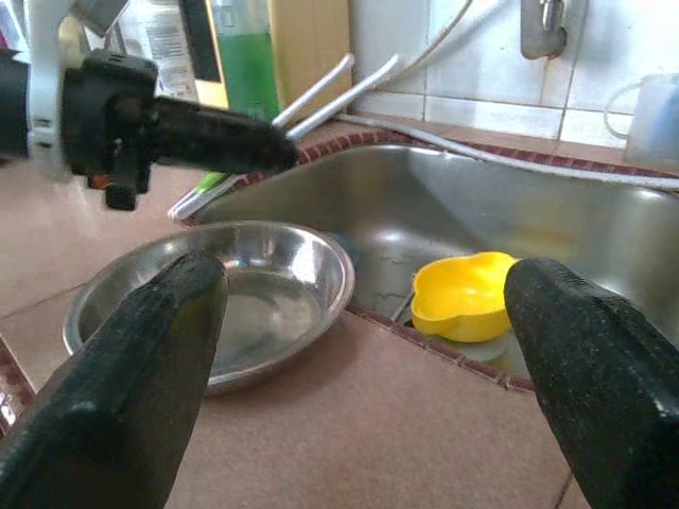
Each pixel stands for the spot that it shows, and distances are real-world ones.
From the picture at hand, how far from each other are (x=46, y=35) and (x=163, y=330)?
18.2 centimetres

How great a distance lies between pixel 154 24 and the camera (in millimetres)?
713

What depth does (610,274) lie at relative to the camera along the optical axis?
44.5 cm

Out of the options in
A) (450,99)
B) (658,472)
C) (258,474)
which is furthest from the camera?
(450,99)

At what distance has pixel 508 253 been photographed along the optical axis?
52.5cm

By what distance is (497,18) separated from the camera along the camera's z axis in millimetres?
516

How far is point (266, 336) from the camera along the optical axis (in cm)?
24.0

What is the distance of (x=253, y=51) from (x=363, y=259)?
11.56 inches

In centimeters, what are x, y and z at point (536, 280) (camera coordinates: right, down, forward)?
(4.0, 0.7, 8.6)

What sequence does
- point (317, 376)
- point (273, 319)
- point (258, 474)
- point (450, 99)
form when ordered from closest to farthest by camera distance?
point (258, 474), point (317, 376), point (273, 319), point (450, 99)

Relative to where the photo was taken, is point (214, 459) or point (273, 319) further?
point (273, 319)

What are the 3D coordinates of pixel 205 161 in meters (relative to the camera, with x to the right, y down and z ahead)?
(-0.072, -0.047, 0.231)

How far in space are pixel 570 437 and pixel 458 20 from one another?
559 mm

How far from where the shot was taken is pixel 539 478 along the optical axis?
158mm

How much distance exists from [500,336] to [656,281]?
15.0 centimetres

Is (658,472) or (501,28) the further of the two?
(501,28)

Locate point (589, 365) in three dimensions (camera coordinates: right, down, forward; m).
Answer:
(0.040, 0.019, 0.068)

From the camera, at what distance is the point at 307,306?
253 millimetres

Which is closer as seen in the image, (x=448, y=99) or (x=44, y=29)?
(x=44, y=29)

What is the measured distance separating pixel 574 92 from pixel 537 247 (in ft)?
0.610

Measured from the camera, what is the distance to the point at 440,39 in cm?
55.0

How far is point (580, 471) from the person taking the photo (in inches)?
2.83

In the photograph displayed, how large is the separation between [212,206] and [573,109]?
43.0 centimetres
